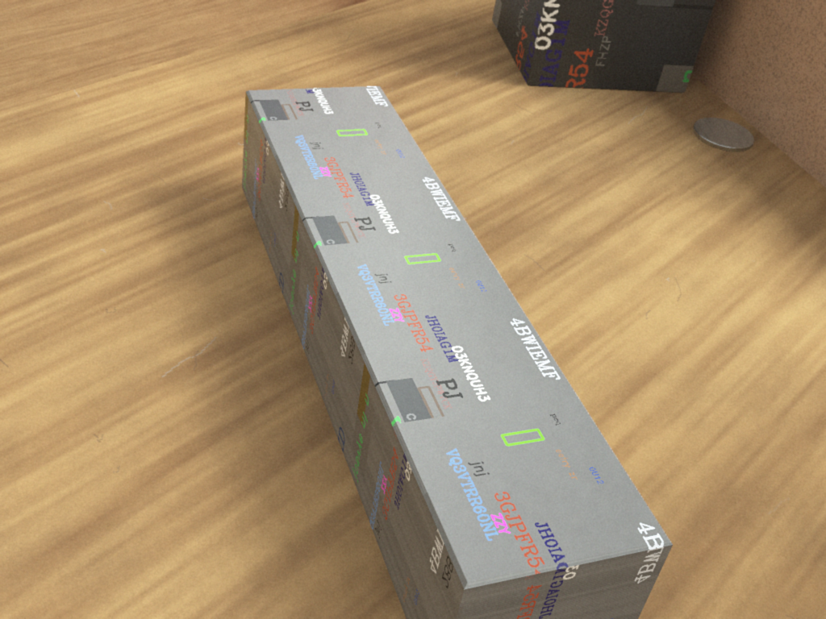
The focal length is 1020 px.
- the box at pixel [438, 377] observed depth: 23 cm
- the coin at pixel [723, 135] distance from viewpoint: 43 cm
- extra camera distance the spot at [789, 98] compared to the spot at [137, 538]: 19 cm
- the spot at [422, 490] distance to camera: 21 cm
